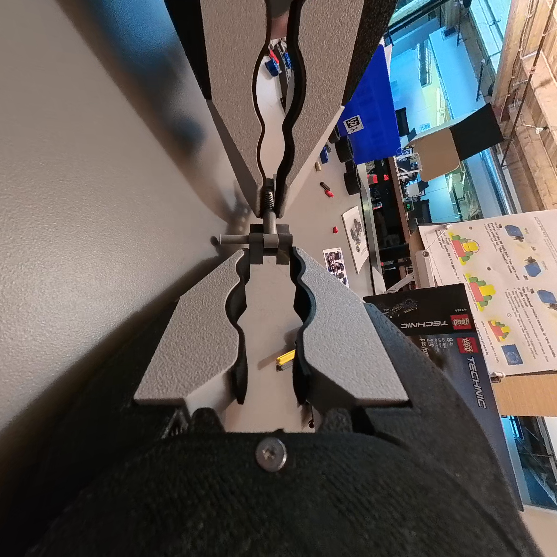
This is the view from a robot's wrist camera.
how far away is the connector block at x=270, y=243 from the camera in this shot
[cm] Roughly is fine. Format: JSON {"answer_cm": 14}
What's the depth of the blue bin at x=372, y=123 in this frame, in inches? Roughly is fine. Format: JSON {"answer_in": 20}
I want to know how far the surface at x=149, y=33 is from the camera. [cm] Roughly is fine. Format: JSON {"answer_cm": 12}
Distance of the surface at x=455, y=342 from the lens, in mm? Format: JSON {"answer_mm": 356}
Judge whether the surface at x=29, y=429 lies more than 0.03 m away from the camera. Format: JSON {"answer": true}
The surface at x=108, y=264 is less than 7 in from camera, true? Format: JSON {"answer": true}
